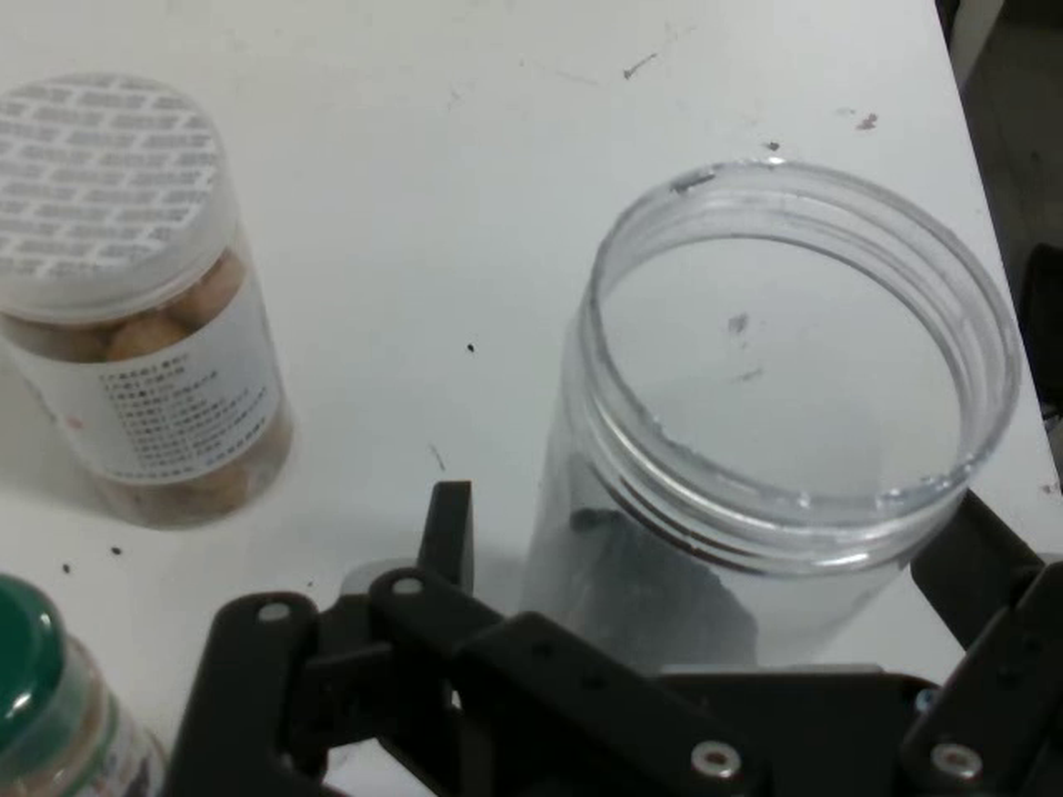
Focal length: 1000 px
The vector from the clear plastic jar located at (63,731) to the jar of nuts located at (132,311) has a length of 8.9 cm.
